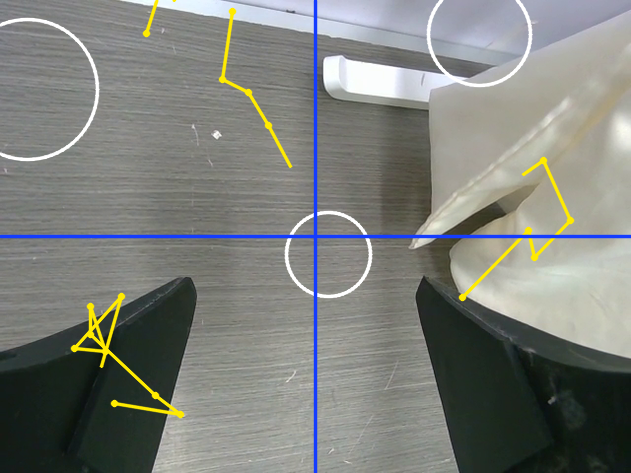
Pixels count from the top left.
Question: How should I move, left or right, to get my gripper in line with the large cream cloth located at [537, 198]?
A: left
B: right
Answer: B

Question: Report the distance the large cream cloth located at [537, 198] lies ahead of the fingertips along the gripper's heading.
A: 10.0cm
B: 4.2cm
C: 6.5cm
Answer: C

